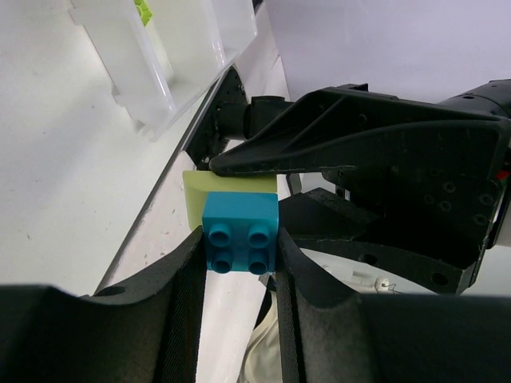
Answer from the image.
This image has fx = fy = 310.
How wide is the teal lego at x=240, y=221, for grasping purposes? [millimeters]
29
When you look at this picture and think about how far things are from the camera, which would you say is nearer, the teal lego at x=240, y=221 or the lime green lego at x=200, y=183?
teal lego
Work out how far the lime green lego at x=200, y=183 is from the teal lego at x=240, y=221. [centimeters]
3.3
